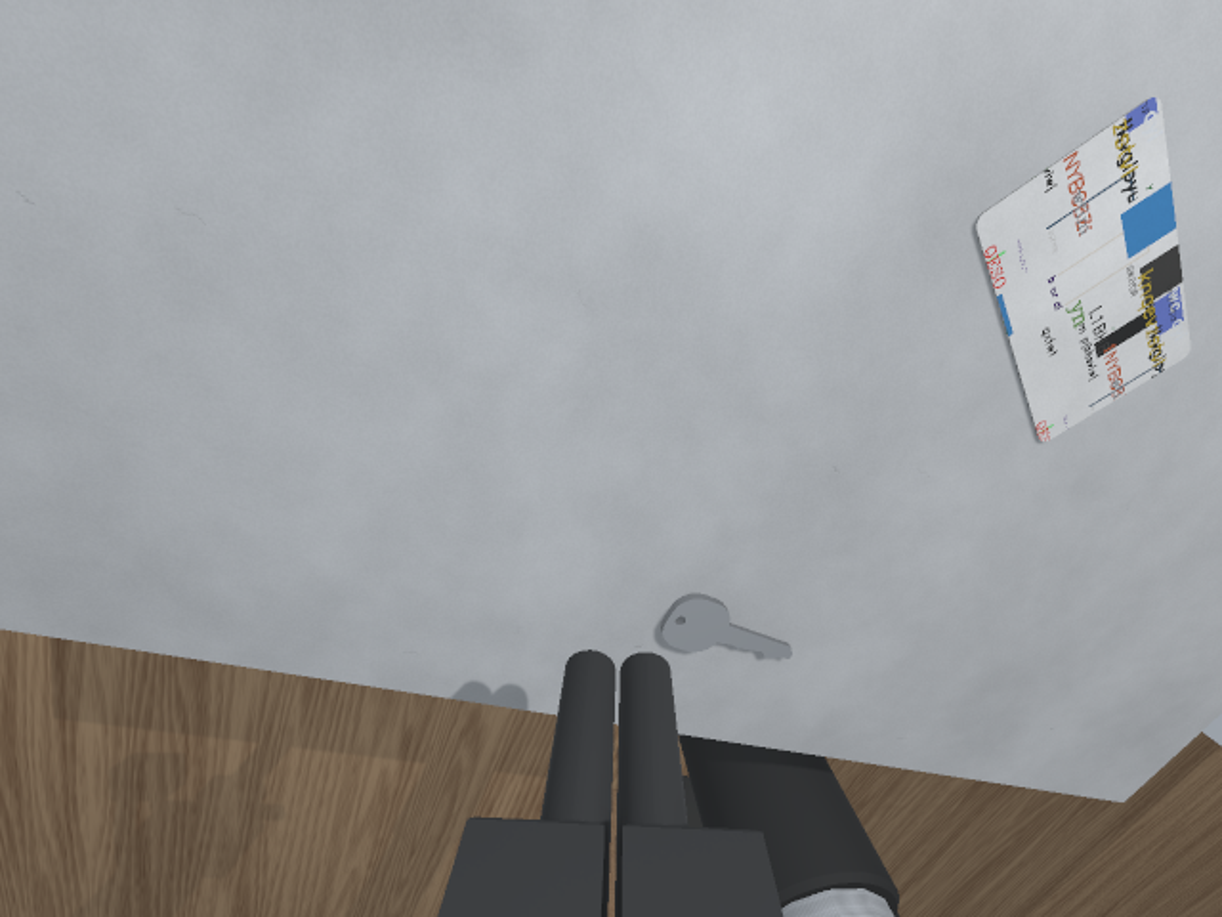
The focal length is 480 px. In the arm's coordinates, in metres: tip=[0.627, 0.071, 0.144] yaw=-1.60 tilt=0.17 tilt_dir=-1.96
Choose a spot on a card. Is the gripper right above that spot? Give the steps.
Card: pixel (1091, 272)
Spot straight below the gripper: (600, 574)
Gap right in the image ~ 0.148 m
Gap up in the image ~ 0.100 m
Image right, in the arm's axes = (cos(yaw), sin(yaw)) = (cos(-1.60), sin(-1.60)) = (-0.029, -1.000)
Image up, in the arm's axes = (-sin(yaw), cos(yaw)) = (1.000, -0.029)
Move = gap right * image right + gap up * image up = 0.148 * (-0.029, -1.000) + 0.100 * (1.000, -0.029) = (0.096, -0.151) m
New position = tip + move = (0.627, 0.071) + (0.096, -0.151) = (0.723, -0.080) m
Distance to move = sqrt(0.096**2 + (-0.151)**2) = 0.179 m
Lined up (within 0.02 m)? 0.179 >= 0.02, so no
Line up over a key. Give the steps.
Key: pixel (713, 629)
Spot straight below the gripper: (600, 574)
Gap right in the image ~ 0.043 m
Gap up in the image ~ -0.026 m
Image right, in the arm's axes = (cos(yaw), sin(yaw)) = (cos(-1.60), sin(-1.60)) = (-0.029, -1.000)
Image up, in the arm's axes = (-sin(yaw), cos(yaw)) = (1.000, -0.029)
Move = gap right * image right + gap up * image up = 0.043 * (-0.029, -1.000) + (-0.026) * (1.000, -0.029) = (-0.027, -0.042) m
New position = tip + move = (0.627, 0.071) + (-0.027, -0.042) = (0.600, 0.029) m
Distance to move = sqrt((-0.027)**2 + (-0.042)**2) = 0.050 m
Lined up already (within 0.02 m)? 0.050 >= 0.02, so no
